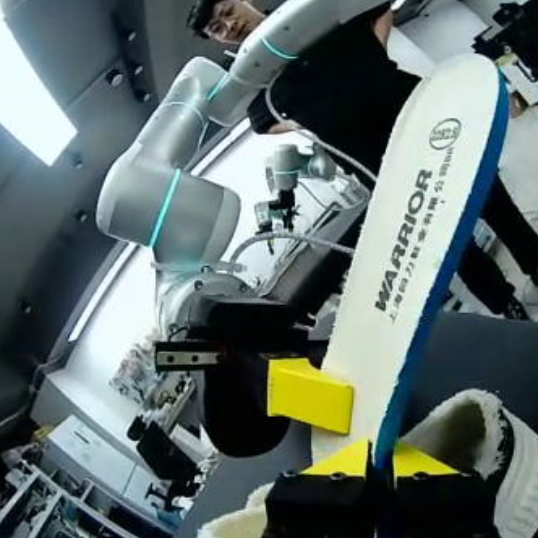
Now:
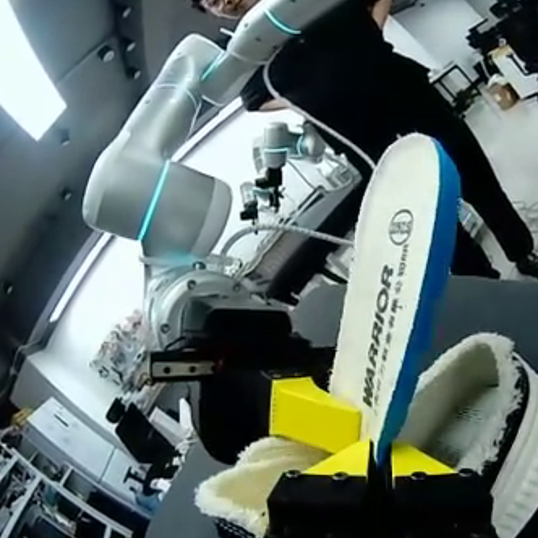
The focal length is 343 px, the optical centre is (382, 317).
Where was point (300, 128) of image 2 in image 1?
[310, 150]
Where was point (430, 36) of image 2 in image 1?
[436, 47]
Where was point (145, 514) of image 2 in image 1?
[166, 529]
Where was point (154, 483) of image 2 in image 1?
[176, 501]
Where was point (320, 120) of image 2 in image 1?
[327, 142]
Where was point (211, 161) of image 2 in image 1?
[225, 180]
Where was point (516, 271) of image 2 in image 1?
[530, 284]
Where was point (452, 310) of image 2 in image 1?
[454, 350]
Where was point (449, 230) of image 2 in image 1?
moved
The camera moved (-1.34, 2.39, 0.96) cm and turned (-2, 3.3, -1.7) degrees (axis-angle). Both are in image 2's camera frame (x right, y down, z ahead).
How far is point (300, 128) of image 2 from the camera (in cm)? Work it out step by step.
Match in image 1: (310, 150)
Lens distortion: too large to triangulate
Estimated depth ≈ 125.8 cm
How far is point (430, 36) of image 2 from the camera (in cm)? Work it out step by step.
Match in image 1: (436, 47)
Lens distortion: too large to triangulate
Estimated depth ≈ 404.3 cm
